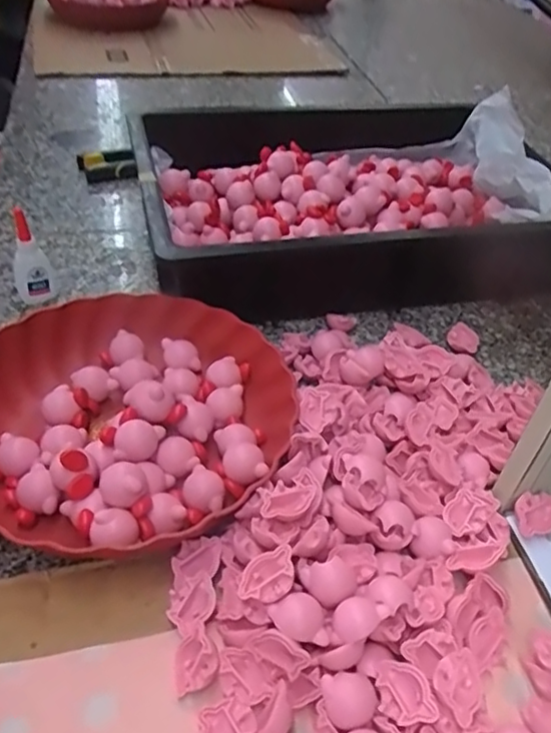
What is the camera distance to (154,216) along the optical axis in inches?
21.48

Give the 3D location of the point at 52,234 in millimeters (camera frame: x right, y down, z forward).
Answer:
(-232, -137, 663)

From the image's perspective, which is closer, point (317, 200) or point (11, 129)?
point (317, 200)

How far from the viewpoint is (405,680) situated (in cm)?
31.5

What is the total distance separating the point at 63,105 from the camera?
0.890 m

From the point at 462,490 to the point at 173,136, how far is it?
0.491 metres

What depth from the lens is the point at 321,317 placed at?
0.588m

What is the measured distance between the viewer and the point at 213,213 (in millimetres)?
619

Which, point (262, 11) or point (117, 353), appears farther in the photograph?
point (262, 11)

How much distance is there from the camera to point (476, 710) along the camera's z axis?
1.004 ft

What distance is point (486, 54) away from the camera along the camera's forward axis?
3.927 ft

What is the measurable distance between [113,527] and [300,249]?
0.271m

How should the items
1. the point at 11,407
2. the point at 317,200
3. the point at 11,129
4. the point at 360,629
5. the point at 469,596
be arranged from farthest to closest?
the point at 11,129 > the point at 317,200 > the point at 11,407 > the point at 469,596 > the point at 360,629

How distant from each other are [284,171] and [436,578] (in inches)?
16.57

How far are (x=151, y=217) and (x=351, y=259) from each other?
0.574 feet

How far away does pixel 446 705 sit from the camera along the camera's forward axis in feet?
0.995

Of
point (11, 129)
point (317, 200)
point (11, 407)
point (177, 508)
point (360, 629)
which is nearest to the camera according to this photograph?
point (360, 629)

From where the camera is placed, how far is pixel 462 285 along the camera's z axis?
2.001ft

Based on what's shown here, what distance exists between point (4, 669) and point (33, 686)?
19 millimetres

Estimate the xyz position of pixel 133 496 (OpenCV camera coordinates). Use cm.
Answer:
(-8.8, 8.1, 38.2)

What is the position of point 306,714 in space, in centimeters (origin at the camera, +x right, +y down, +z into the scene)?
(1.6, 18.8, 32.2)

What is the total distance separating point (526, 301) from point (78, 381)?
1.442ft

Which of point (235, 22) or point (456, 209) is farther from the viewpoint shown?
point (235, 22)
